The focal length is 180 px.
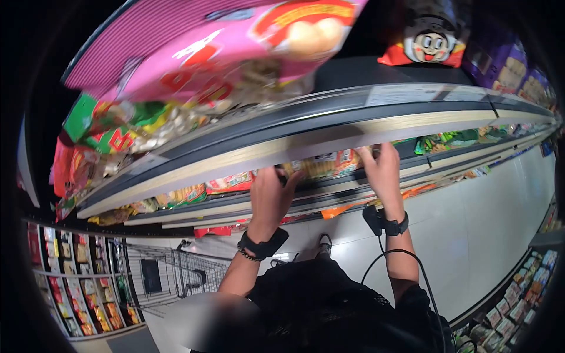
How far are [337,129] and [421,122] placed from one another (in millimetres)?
95

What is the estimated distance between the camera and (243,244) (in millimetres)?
324

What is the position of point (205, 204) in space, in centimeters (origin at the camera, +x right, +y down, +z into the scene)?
(-24.3, 6.9, 45.8)

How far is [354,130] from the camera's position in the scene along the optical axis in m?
0.16

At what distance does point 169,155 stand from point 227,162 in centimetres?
9.5

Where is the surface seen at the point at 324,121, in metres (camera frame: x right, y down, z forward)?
(0.030, -0.056, 0.167)

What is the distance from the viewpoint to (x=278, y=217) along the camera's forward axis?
0.33 m

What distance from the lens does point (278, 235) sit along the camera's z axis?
0.37m

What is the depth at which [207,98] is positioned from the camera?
0.10 m

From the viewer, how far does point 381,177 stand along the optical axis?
0.29 metres

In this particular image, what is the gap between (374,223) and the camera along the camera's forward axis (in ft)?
1.15

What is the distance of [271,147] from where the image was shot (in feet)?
0.56

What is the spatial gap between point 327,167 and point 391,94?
0.23 m

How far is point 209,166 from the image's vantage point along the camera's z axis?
0.586 ft

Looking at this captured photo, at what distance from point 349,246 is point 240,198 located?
144.6cm

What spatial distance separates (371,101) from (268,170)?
0.680 feet

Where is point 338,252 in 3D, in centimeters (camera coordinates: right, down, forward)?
(38.5, 62.3, 143.5)
